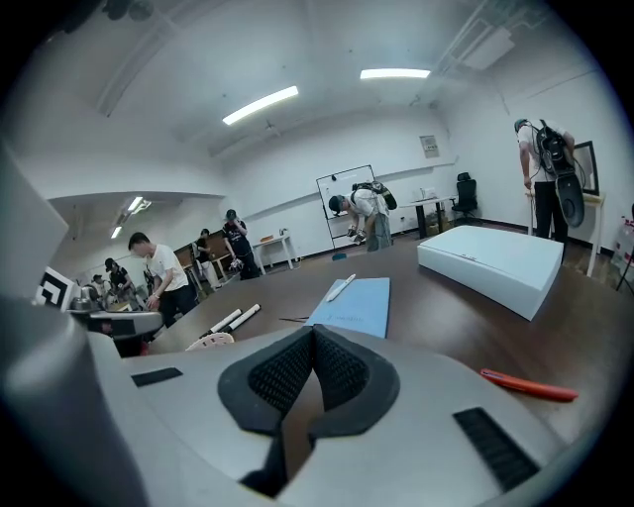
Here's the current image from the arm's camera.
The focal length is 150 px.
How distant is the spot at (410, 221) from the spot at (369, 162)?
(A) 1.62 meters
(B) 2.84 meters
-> A
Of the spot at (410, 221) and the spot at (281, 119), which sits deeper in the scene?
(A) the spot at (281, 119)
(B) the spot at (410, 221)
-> B
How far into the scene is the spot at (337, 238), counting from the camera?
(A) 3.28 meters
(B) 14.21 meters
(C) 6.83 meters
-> A
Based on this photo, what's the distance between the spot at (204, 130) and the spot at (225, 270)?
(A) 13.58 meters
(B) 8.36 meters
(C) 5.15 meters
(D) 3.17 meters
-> D
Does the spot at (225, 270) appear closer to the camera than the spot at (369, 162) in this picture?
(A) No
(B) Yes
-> A
